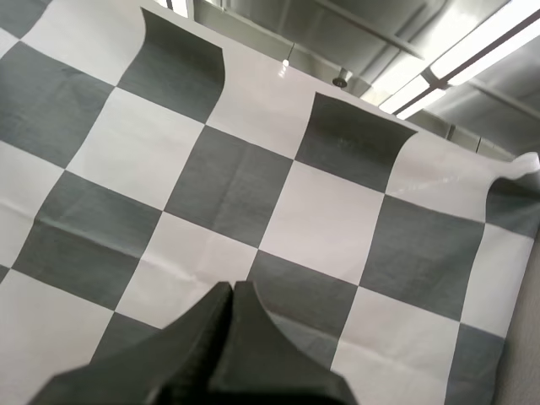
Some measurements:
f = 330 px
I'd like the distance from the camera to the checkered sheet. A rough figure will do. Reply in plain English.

Roughly 51 centimetres from the viewpoint.

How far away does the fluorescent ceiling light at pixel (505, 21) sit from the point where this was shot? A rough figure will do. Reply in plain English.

The depth is 96 centimetres.

